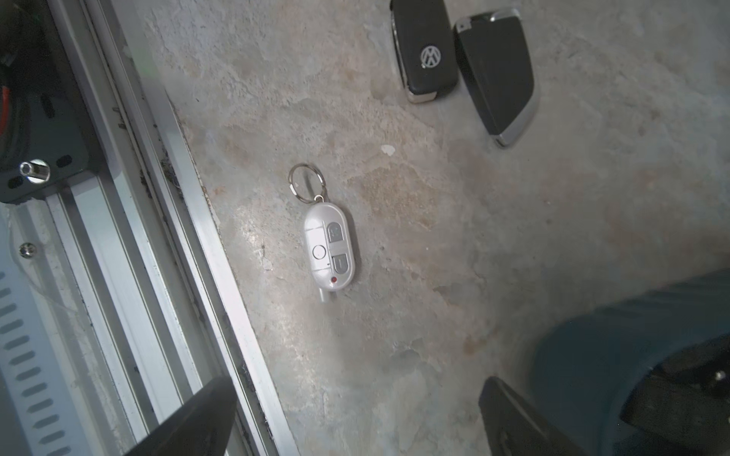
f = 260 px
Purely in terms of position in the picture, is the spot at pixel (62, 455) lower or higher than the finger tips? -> lower
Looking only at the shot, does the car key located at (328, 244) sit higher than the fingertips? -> yes
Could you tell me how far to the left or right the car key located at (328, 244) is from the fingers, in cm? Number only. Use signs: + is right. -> -1.9
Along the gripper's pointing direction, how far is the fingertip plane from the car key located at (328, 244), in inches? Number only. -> 3.4
